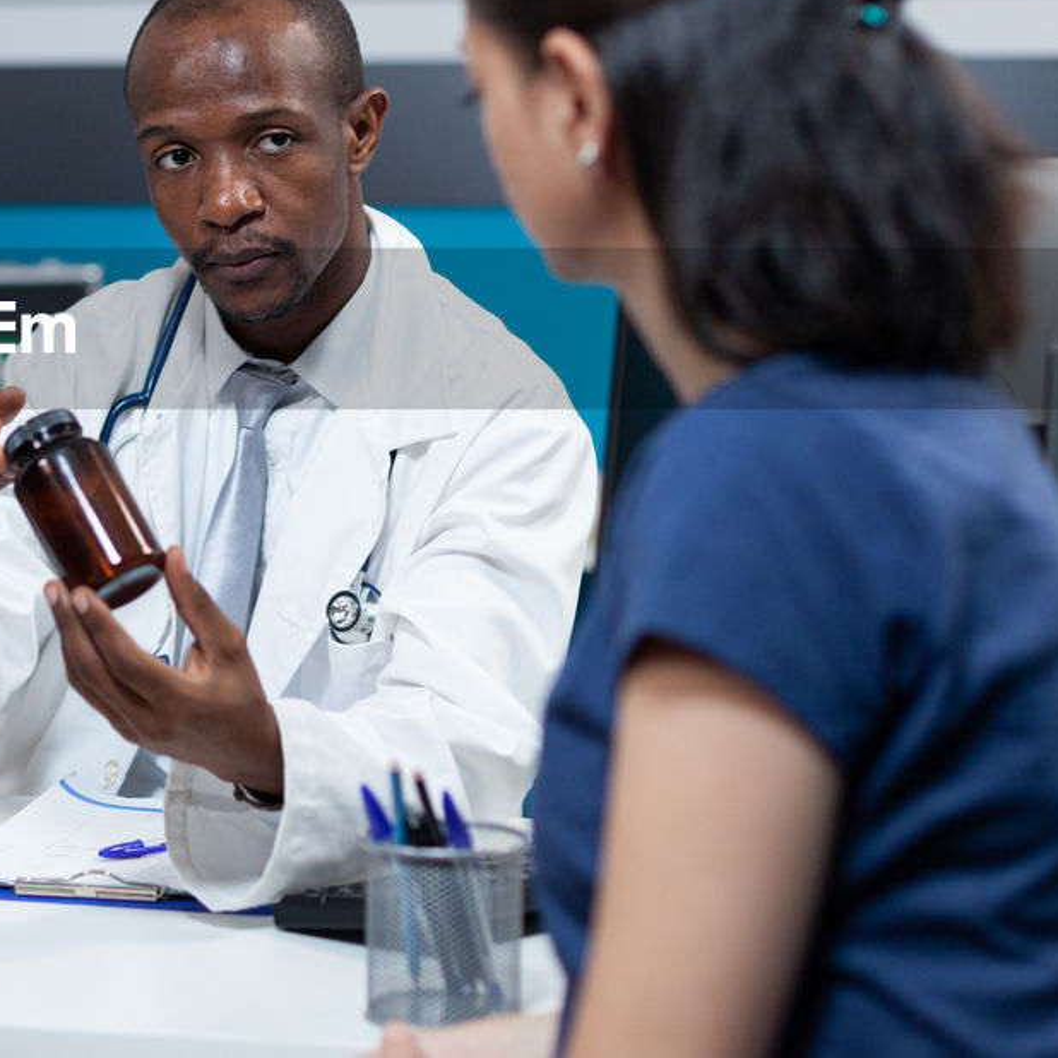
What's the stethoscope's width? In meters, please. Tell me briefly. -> Close to 0.20 metres.
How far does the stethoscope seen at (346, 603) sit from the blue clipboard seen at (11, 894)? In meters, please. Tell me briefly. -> 0.32 metres or so.
